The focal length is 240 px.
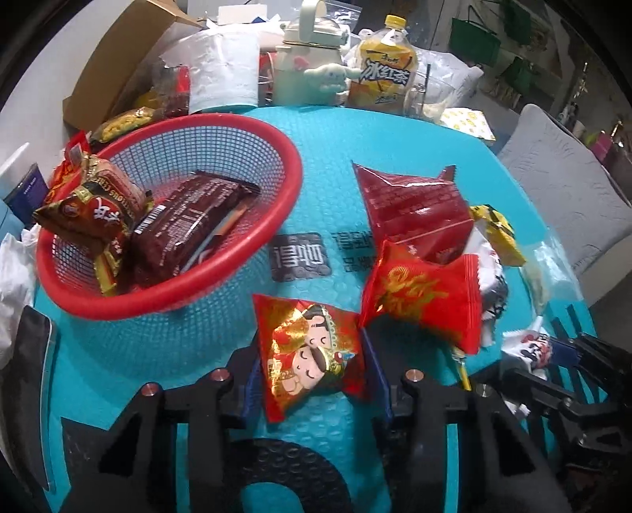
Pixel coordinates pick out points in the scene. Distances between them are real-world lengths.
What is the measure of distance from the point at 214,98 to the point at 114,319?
0.28m

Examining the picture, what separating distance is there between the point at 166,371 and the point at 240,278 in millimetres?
72

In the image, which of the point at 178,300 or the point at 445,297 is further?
the point at 445,297

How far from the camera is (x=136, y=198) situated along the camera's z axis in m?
0.13

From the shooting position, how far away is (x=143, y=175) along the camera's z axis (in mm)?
163

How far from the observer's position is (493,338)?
0.433 ft

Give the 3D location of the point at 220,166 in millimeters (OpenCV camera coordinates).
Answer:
(-78, -84, 178)

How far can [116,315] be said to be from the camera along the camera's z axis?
0.07 meters

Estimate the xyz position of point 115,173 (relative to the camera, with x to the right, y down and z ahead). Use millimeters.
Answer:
(-128, -60, 108)

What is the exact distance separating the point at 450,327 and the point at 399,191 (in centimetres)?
8.3

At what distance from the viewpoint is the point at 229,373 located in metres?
0.08

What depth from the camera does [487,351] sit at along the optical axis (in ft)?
0.44

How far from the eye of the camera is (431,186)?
0.429 feet

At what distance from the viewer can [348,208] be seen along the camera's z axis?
192 millimetres

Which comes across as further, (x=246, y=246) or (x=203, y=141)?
(x=203, y=141)

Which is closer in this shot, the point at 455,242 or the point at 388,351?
the point at 388,351

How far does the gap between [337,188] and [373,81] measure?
23.1 cm

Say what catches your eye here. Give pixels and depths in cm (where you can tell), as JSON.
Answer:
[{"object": "tissue roll", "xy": [221, 71], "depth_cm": 20.5}, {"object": "red cartoon-printed snack packet", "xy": [311, 351], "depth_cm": 10.0}, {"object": "red mesh basket", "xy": [294, 166]}, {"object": "iced tea bottle", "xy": [383, 75], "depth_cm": 26.4}, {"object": "cream jug", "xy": [308, 59], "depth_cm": 22.3}, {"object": "cardboard box", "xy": [118, 59]}]
